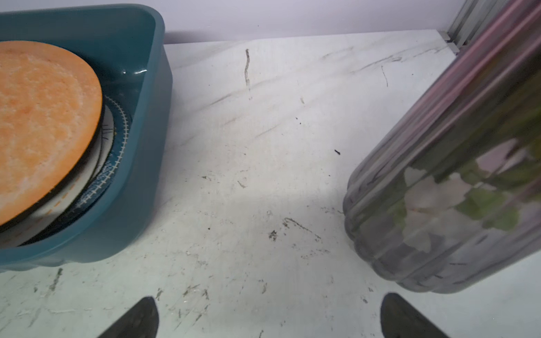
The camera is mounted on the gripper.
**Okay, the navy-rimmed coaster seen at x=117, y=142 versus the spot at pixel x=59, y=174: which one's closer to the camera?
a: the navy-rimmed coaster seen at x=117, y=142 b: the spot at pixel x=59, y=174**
b

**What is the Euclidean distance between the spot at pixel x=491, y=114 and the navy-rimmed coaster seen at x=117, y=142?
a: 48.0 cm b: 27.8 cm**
b

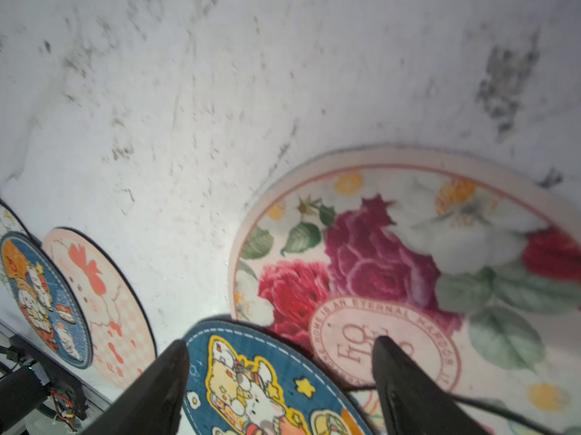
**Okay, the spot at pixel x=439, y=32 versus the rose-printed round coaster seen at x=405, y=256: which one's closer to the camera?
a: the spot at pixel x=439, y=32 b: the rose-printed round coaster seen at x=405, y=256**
a

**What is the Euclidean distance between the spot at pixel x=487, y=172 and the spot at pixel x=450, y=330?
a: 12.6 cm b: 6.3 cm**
b

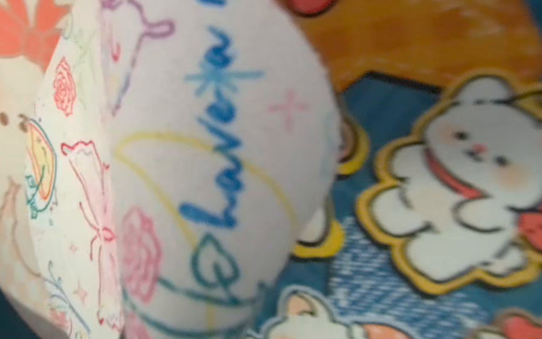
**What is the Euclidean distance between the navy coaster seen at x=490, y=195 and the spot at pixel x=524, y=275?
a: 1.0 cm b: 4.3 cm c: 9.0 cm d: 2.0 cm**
d

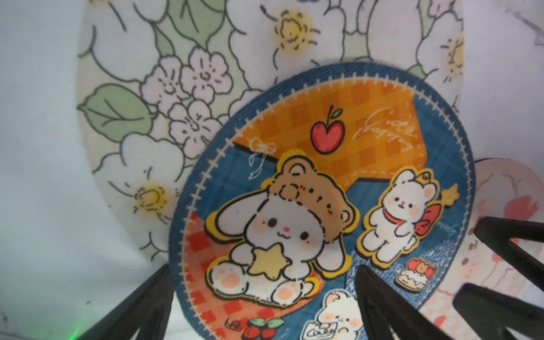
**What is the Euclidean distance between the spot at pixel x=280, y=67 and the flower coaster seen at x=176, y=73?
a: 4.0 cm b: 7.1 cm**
a

